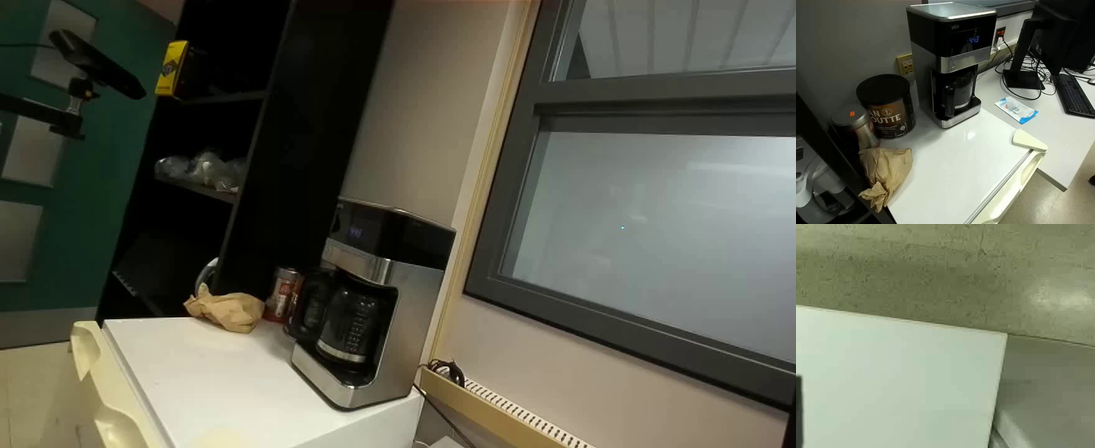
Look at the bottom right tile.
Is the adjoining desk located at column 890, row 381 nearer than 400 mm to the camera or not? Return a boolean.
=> False
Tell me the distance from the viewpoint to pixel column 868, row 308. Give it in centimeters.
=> 160.0 cm.
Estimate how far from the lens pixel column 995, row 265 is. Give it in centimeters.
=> Roughly 162.1 cm from the viewpoint.
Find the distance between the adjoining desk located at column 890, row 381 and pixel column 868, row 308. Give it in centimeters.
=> Looks like 81.8 cm.
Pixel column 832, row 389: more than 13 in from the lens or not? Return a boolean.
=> True
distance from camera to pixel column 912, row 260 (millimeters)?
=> Looks like 1592 mm.
